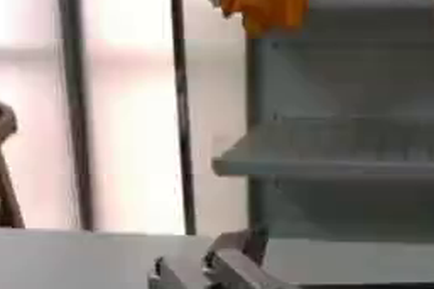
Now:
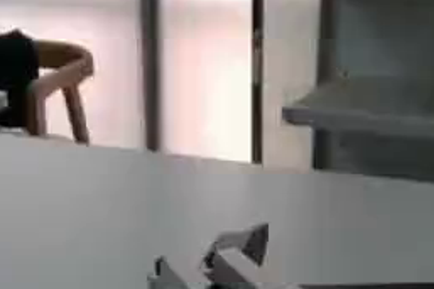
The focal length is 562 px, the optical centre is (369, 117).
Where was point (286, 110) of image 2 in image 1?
[216, 161]
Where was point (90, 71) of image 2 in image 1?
[13, 128]
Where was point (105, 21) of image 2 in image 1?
[27, 74]
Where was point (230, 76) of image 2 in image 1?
[161, 125]
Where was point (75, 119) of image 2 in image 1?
out of view
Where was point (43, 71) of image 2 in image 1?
out of view
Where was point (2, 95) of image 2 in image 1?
out of view
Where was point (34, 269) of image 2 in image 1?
out of view
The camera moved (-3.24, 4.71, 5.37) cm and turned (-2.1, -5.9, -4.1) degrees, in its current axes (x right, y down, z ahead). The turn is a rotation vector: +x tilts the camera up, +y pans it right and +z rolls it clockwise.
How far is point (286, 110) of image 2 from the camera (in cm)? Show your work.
Same point in image 1: (216, 161)
Lens distortion: small
With the camera's turn undone = (216, 161) rotated by (2.1, 5.9, 4.1) degrees = (275, 131)
Disparity in y = 131 - 110 = 21 px
Pixels from centre = 131 - 117 = 14 px
Depth = (focal length * move down - pixels from centre * move ahead) / disparity = (562 * 4.71 - 14 * 5.37) / 21 = (2647.02 - 75.18) / 21 = 2571.84 / 21 = 122.5 cm
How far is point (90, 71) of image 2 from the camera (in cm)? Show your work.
Same point in image 1: (13, 128)
Lens distortion: too large to triangulate
Depth by eye ~ 169.0 cm
